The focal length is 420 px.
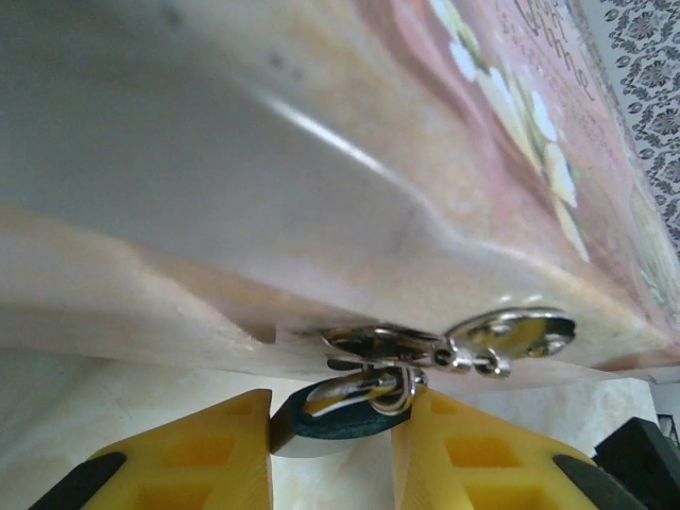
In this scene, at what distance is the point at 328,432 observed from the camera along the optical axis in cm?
7.6

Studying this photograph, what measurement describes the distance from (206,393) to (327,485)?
61 millimetres

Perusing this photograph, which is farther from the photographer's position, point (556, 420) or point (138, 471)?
point (556, 420)

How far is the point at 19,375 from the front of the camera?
97 millimetres

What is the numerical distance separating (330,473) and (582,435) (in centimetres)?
27.1

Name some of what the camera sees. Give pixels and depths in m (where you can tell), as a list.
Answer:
- pink tin (351, 160)
- metal hasp (425, 341)
- padlock (345, 423): 0.076 m

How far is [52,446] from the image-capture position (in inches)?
3.91

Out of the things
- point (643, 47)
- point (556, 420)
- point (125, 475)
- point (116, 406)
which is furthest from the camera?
point (643, 47)

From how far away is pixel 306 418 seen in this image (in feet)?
0.25

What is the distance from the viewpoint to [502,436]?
70 millimetres

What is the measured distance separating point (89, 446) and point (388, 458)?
0.12 meters

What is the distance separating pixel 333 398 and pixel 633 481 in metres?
0.14

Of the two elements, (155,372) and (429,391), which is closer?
(429,391)

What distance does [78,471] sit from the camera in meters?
0.06

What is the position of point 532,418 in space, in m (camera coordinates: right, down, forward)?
(0.132, 0.105, 0.274)

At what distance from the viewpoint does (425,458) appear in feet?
0.21

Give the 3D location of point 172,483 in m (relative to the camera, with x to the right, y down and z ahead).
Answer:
(-0.023, 0.032, 0.058)

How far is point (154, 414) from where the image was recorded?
0.12 meters
